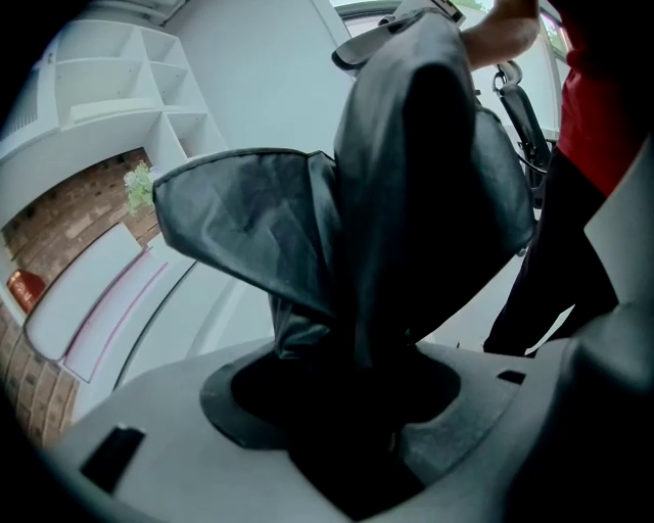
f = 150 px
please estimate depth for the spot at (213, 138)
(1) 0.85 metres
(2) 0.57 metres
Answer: (2)
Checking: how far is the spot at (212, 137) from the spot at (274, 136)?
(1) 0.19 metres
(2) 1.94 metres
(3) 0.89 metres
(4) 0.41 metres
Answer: (4)
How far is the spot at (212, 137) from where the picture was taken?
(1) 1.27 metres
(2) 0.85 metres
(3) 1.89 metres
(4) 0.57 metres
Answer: (4)
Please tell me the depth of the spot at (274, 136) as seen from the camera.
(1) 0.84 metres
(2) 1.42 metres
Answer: (1)
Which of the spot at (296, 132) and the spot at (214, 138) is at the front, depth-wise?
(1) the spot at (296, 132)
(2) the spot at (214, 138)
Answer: (2)
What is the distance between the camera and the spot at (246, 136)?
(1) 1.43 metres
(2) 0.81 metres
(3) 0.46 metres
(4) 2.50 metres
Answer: (2)
